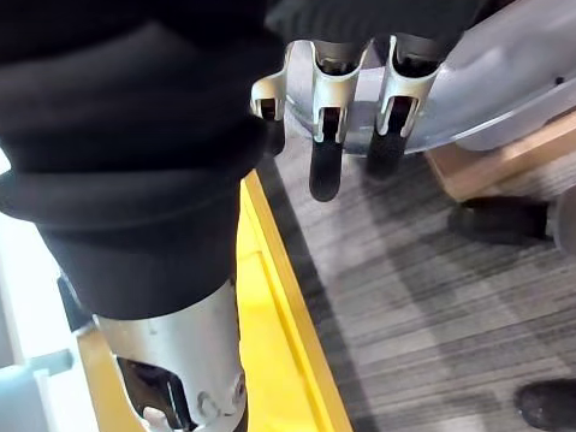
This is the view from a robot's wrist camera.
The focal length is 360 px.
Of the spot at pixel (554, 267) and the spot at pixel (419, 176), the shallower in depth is the spot at pixel (554, 267).
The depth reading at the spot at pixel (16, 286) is 89.5 cm.
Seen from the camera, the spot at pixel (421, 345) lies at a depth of 59.9 cm.
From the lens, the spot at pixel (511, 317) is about 54.5 cm away.
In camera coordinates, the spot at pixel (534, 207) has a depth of 53.1 cm.
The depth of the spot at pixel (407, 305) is 61.0 cm.
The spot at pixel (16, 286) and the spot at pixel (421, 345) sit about 95.0 cm from each other.
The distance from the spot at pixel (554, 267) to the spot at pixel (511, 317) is 9.0 cm.
